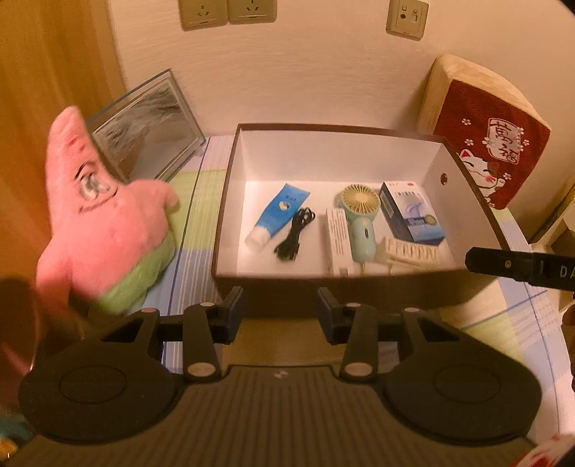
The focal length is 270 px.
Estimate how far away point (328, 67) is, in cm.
44.9
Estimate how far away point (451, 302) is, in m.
0.30
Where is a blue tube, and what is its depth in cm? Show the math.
Pixel: (282, 208)
Edges: (265, 208), (285, 224)
Size in the image = √((285 - 265)² + (224 - 208)²) = 26 px
Real size ≈ 3.9 cm
Distance = focal length · real size / size in the image = 270 · 3.9 / 26 = 40.5 cm
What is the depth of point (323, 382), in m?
0.06
